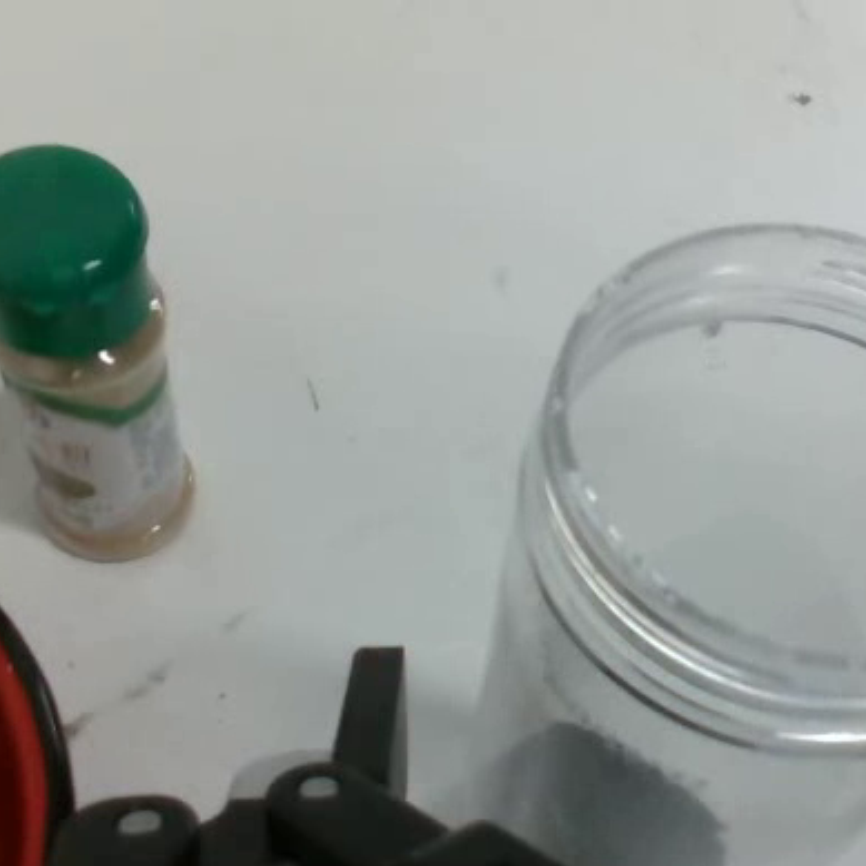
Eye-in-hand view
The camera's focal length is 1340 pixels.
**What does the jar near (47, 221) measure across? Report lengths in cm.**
Roughly 3.3 cm

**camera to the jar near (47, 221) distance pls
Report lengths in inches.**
Roughly 10.1 in

